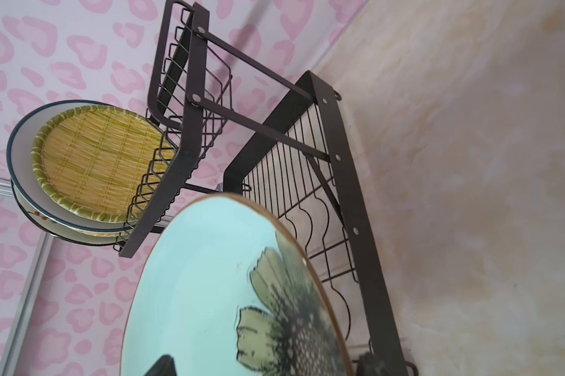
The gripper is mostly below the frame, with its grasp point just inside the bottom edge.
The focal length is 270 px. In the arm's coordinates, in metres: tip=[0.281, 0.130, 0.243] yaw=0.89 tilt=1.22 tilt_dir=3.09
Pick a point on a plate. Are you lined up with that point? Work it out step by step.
Plate: pixel (205, 308)
Spot straight below the gripper: (308, 366)
Offset right in the picture ≈ -0.085 m
Offset up in the picture ≈ 0.026 m
Picture right, in the arm's axes = (cos(yaw), sin(yaw)) = (cos(0.89), sin(0.89)) = (0.629, 0.777)
Picture up, in the arm's axes = (-sin(yaw), cos(yaw)) = (-0.777, 0.629)
Move = offset right · picture right + offset up · picture up = -0.085 · (0.629, 0.777) + 0.026 · (-0.777, 0.629) = (-0.074, -0.050) m
Goal = tip + move = (0.281, 0.130) + (-0.074, -0.050) = (0.207, 0.080) m
Distance to move = √((-0.074)² + (-0.050)²) = 0.089 m
Lined up (within 0.02 m)? 0.089 ≥ 0.02, so no
